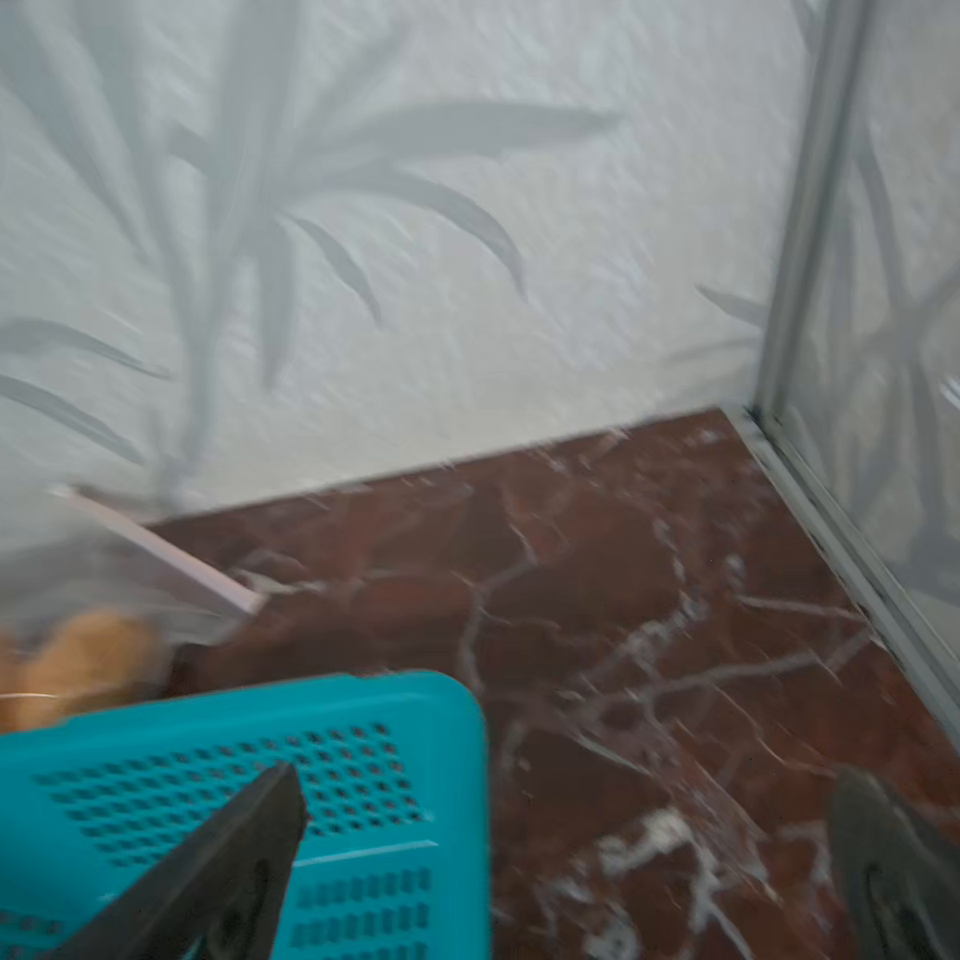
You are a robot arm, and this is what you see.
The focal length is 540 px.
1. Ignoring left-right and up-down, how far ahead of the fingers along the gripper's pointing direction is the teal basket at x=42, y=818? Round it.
Still 10 centimeters.
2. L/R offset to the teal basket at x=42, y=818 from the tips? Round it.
Maybe 25 centimeters to the left.
